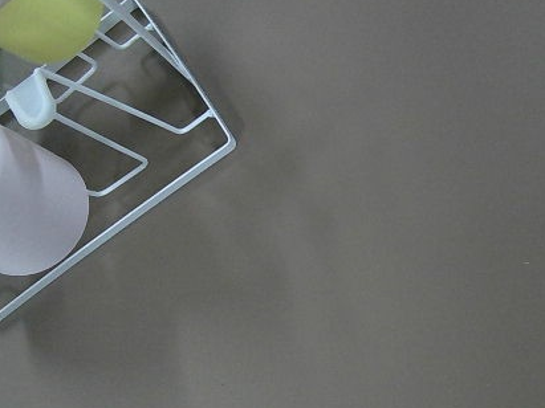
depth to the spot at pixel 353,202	41 centimetres
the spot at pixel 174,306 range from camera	43 centimetres
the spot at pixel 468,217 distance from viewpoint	39 centimetres
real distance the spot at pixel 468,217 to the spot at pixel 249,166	15 centimetres
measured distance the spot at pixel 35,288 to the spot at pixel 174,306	10 centimetres
